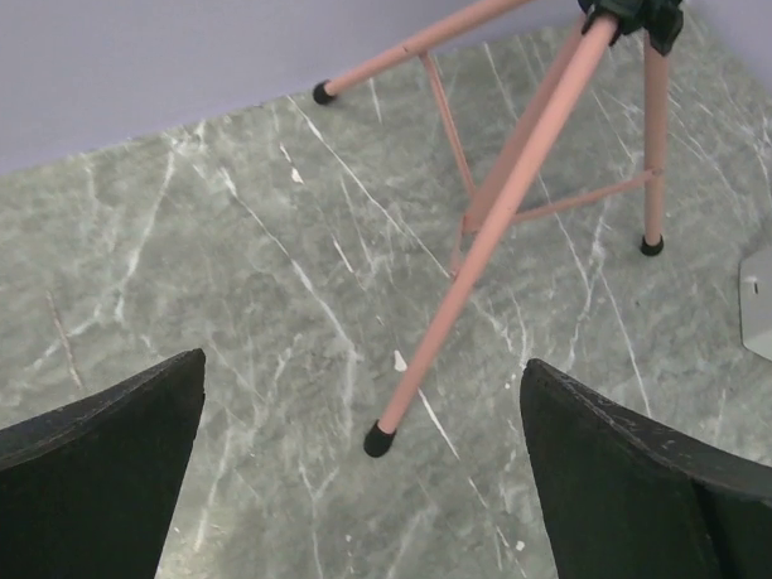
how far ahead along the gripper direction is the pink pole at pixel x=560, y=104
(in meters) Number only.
0.170
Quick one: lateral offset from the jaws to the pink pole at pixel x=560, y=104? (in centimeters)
9.4 to the right
